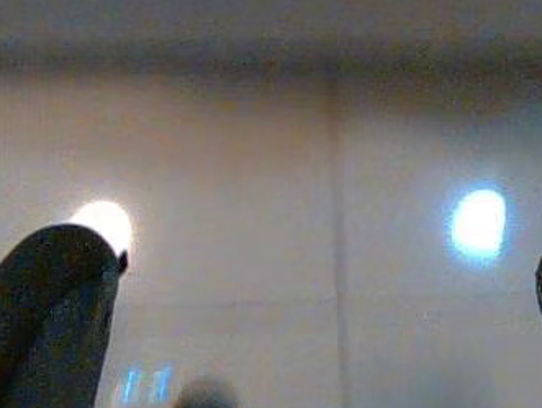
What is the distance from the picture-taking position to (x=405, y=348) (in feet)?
2.161

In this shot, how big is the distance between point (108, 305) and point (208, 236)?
0.569 meters

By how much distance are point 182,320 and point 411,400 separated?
23.7cm

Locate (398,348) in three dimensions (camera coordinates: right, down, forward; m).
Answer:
(0.127, 0.143, 0.658)

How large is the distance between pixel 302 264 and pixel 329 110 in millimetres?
163

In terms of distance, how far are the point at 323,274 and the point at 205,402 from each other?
0.168m

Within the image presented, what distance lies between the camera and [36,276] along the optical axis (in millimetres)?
82

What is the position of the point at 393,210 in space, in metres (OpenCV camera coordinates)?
(0.126, 0.007, 0.681)

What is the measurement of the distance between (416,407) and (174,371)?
0.782 ft

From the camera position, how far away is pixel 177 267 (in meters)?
0.660

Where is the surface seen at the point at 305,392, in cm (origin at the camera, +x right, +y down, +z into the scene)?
(3.4, 18.3, 64.7)

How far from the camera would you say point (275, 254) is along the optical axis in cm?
66.7

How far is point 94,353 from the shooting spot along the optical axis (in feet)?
0.301

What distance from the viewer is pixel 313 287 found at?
66.3cm

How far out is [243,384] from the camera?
646 mm

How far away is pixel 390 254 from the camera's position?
67.2 centimetres

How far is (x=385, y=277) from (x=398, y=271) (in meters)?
0.015

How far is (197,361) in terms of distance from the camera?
2.124ft
